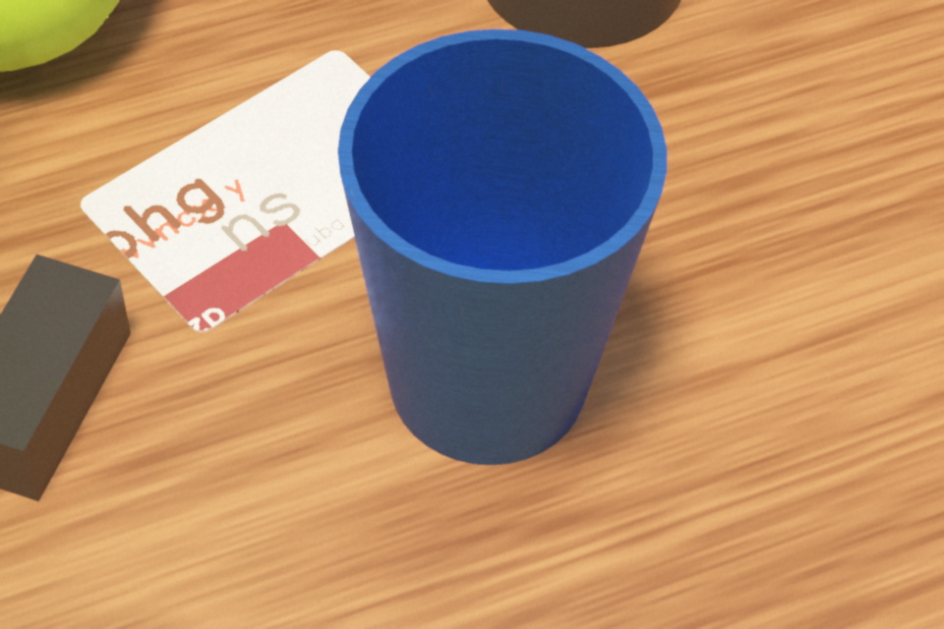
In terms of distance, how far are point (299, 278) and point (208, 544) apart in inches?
3.08

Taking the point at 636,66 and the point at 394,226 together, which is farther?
the point at 636,66

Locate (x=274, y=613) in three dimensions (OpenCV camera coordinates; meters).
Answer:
(-0.044, 0.067, 0.443)

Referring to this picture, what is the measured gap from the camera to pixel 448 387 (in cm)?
43.4

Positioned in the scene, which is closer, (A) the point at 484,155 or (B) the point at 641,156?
(B) the point at 641,156

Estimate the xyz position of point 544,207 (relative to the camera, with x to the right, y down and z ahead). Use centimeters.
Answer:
(1.7, -2.5, 46.1)

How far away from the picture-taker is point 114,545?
451mm

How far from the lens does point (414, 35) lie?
54.6 centimetres

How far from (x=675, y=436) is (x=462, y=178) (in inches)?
3.20

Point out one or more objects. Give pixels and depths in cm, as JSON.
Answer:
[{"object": "card", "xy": [238, 198], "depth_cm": 51.0}]

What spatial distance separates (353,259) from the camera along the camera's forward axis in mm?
501

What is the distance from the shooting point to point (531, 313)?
0.401 metres

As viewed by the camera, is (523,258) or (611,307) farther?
(523,258)

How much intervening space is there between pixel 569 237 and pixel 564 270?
71mm

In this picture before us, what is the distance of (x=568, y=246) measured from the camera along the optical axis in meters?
0.464

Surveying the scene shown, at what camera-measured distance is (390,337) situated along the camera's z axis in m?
0.434

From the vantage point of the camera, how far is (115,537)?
453 millimetres

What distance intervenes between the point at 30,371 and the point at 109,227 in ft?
0.209
